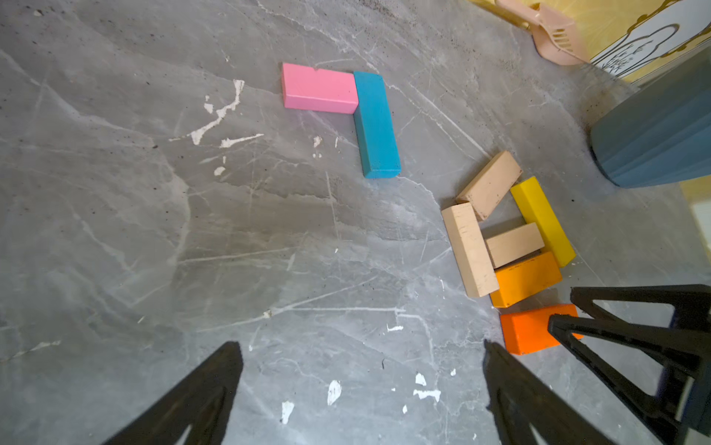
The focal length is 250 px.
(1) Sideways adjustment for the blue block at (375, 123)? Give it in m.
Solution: 0.015 to the right
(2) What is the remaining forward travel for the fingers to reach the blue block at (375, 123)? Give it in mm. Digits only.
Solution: 158
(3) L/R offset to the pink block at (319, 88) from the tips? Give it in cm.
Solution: 3.0 to the left
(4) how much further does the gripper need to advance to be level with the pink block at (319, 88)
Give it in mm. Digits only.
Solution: 158
